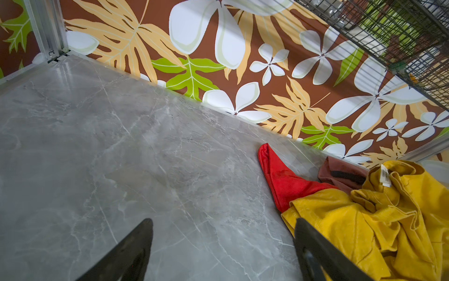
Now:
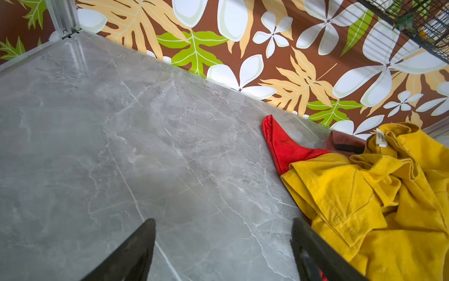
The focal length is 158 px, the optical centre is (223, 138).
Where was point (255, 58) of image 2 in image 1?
[252, 85]
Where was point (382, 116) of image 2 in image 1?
[371, 140]
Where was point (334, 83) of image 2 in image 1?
[327, 110]
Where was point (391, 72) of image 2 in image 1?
[380, 102]
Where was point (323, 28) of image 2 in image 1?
[318, 61]
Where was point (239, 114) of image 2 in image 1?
[235, 142]
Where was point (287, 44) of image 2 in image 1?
[283, 74]
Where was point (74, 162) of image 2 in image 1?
[54, 216]
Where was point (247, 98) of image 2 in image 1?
[242, 123]
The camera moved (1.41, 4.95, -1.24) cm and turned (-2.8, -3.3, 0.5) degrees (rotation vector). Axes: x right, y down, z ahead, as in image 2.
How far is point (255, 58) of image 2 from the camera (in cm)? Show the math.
In image 1: (252, 85)
Lens distortion: small, but non-square pixels can throw off triangulation
Depth by eye ≈ 44.9 cm
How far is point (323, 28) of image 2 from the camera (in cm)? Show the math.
In image 1: (318, 61)
Lens distortion: small, but non-square pixels can throw off triangulation
Depth by eye ≈ 39.0 cm
